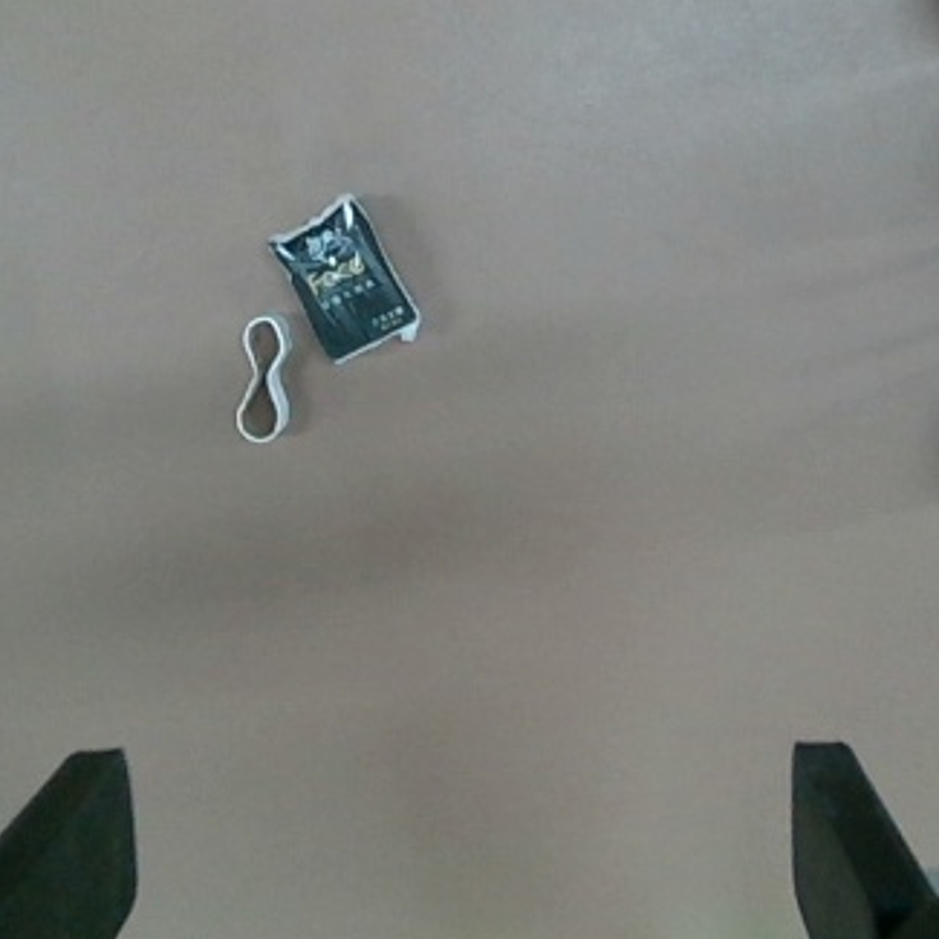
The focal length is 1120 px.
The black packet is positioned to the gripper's left.
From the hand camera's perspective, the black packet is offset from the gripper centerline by 4.6 cm up.
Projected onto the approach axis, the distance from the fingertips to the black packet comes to 43.6 cm.
